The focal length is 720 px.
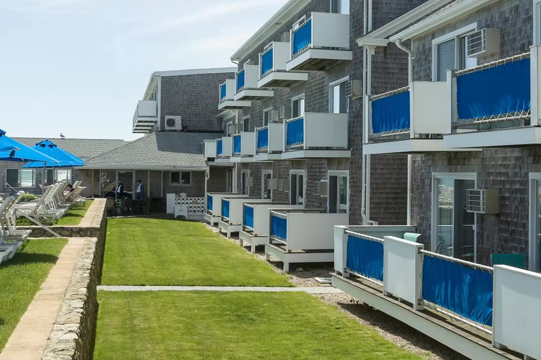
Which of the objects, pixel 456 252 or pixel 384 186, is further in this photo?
pixel 384 186

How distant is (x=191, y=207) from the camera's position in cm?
3908

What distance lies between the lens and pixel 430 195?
14.3 m

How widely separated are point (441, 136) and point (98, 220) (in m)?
12.0

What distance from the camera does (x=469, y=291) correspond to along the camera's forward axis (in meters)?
8.76

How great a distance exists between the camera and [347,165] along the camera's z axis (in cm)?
1999

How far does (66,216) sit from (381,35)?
13.4 metres

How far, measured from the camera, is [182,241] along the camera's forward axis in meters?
25.2

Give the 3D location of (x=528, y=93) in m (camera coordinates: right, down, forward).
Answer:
(3.22, -1.08, 8.86)

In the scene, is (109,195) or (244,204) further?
(109,195)

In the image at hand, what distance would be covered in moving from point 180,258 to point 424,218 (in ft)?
26.2

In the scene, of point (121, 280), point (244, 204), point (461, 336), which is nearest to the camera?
point (461, 336)

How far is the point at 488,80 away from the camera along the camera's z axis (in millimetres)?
9856

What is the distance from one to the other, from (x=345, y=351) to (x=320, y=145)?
33.7 feet

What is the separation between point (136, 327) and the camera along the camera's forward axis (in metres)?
11.3

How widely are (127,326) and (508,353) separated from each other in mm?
6014

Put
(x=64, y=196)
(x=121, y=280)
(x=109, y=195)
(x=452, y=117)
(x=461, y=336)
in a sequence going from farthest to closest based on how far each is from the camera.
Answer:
(x=109, y=195), (x=64, y=196), (x=121, y=280), (x=452, y=117), (x=461, y=336)

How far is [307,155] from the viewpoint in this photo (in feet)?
66.1

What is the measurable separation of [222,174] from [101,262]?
2404 cm

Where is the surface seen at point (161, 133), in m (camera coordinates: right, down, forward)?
(-6.83, -2.92, 45.66)

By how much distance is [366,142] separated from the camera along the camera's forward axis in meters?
15.3

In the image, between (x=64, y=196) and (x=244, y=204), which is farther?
(x=64, y=196)

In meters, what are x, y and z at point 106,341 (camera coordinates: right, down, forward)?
(-2.30, 2.28, 10.33)
